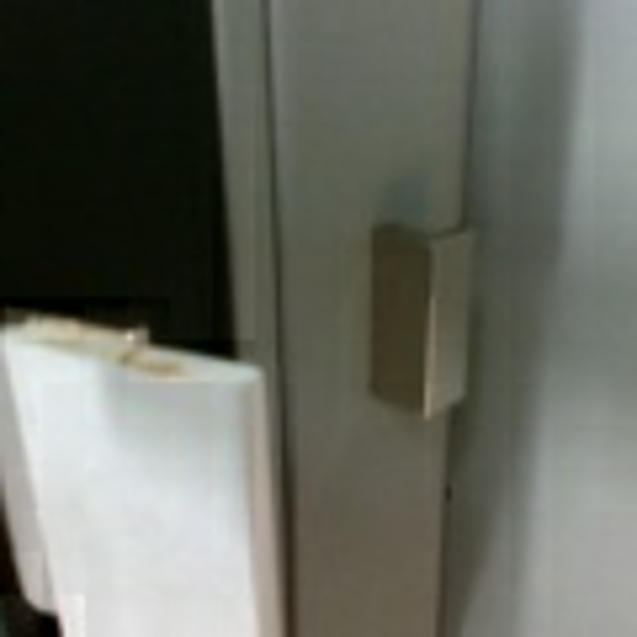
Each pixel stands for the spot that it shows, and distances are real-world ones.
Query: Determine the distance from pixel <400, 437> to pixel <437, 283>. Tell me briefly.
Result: The Euclidean distance from pixel <400, 437> to pixel <437, 283> measures 4.5 centimetres.
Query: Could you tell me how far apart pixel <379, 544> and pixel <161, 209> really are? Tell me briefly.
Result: The estimated distance from pixel <161, 209> to pixel <379, 544> is 9.7 centimetres.
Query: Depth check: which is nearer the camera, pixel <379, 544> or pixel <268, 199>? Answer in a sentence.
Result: Comparing pixel <379, 544> with pixel <268, 199>, the nearer to the camera is pixel <268, 199>.
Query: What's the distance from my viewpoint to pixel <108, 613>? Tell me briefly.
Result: By my estimate, pixel <108, 613> is 9.7 centimetres from the camera.
